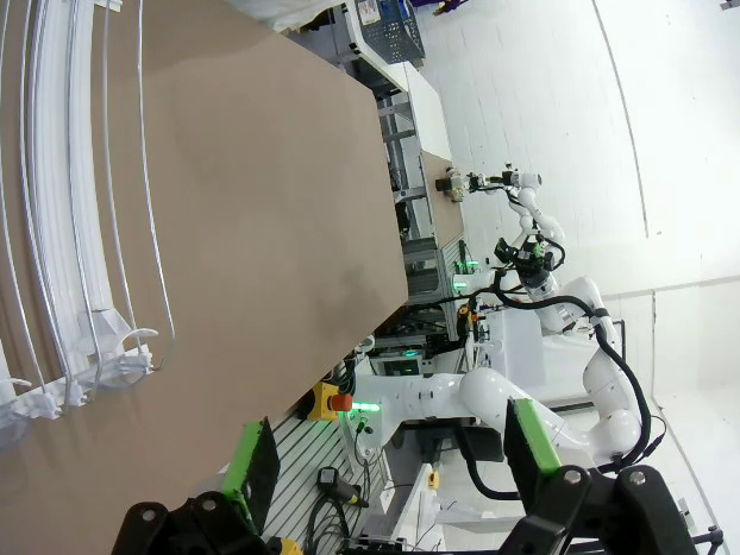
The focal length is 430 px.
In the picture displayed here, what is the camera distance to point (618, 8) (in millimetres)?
3443

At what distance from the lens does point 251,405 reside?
50.6 centimetres

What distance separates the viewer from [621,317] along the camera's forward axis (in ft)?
12.332

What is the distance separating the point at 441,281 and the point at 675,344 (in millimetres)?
2880

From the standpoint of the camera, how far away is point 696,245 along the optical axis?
11.129 feet

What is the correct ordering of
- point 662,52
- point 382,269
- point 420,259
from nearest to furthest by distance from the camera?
point 382,269, point 420,259, point 662,52

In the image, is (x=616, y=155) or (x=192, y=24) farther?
(x=616, y=155)

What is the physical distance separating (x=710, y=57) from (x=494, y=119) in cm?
264.5

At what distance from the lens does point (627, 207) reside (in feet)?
11.965

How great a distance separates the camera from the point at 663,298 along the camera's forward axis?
11.735ft

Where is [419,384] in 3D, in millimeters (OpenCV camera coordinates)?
(119, 257, 1006)

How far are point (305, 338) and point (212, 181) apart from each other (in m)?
0.282

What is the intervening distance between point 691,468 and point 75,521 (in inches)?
157.88

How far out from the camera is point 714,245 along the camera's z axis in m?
3.309

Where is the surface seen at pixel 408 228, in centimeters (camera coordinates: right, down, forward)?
(36.6, -46.6, 405.1)

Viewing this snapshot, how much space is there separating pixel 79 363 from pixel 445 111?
4.477m

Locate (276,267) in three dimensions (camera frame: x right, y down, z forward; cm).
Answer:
(-13.3, -1.4, 60.4)

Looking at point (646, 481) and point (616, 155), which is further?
point (616, 155)

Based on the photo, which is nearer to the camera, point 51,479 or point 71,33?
point 51,479

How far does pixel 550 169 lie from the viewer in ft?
12.852

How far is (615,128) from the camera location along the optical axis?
11.875 ft

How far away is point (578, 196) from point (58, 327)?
4313mm

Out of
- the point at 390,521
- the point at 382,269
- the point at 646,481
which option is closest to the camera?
the point at 646,481
